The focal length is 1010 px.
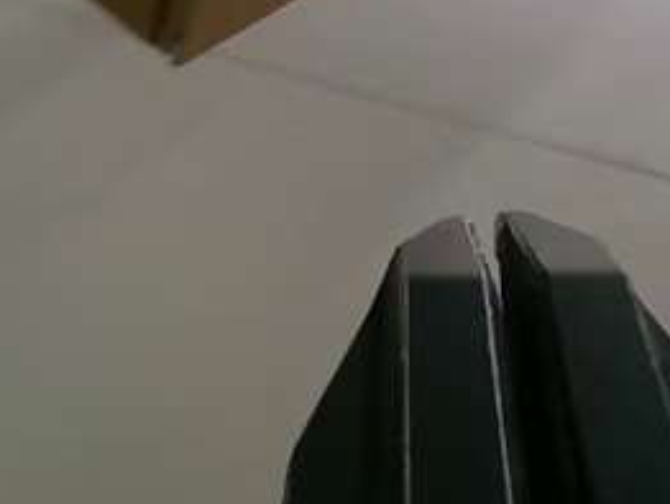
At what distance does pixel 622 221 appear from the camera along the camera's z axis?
0.318 m

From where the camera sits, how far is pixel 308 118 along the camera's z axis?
40.7cm

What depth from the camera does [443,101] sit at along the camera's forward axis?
0.397 metres

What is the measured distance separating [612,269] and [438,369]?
0.058 feet

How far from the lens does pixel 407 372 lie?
0.070 meters

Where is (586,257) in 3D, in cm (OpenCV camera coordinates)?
(2.0, 0.0, 8.0)

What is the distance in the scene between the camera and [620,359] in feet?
0.230

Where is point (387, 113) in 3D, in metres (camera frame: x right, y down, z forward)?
(0.021, -0.055, 0.398)

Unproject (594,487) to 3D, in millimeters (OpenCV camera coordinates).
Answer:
(16, 14, 62)

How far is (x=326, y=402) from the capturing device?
0.072 meters

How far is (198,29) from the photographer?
190 mm

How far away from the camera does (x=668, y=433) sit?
65mm

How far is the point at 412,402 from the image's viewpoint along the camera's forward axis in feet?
0.224
